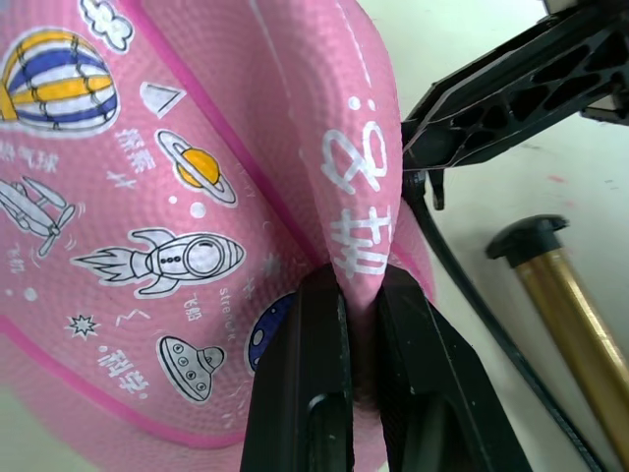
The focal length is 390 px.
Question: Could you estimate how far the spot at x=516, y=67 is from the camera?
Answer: Around 4.0 inches.

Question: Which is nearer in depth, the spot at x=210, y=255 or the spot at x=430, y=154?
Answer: The spot at x=210, y=255 is closest.

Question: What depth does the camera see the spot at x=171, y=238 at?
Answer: Somewhere near 3.1 inches.

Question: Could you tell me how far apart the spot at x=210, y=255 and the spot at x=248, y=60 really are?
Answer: Approximately 1.6 inches.

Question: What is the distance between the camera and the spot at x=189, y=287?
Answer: Its depth is about 3.3 inches.

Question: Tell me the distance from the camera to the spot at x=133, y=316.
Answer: The camera is 3.3 inches from the spot at x=133, y=316.

